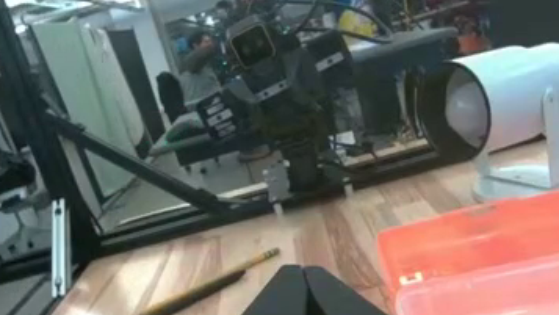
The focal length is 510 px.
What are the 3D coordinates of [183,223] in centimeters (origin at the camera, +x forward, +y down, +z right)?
(77.4, 10.1, -14.7)

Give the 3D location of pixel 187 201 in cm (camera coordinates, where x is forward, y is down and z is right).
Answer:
(77.0, 6.7, -14.1)

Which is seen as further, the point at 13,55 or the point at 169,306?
the point at 13,55

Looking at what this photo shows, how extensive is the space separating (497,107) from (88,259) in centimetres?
61.3

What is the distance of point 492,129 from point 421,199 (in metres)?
0.172

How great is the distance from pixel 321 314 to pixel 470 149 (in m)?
0.512

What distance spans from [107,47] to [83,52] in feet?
0.662

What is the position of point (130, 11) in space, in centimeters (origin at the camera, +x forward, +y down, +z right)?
(418.8, -117.8, -121.3)

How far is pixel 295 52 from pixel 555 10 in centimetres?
392.9

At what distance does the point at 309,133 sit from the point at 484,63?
0.833 feet

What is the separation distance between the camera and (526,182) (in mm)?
591

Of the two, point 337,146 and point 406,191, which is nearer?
point 406,191

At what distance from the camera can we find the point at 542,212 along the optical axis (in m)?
0.501

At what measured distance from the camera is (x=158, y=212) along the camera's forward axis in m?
0.856

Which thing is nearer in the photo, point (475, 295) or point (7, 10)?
point (475, 295)

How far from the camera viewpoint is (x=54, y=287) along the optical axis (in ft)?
2.231

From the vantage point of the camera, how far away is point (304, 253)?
60.1 cm

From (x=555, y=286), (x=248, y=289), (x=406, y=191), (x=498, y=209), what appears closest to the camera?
(x=555, y=286)

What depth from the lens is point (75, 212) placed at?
2.498 feet

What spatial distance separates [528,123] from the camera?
53.4cm

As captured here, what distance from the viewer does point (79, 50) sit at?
4262mm

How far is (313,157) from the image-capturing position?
0.749 meters

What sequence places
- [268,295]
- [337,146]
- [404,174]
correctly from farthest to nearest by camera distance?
1. [337,146]
2. [404,174]
3. [268,295]
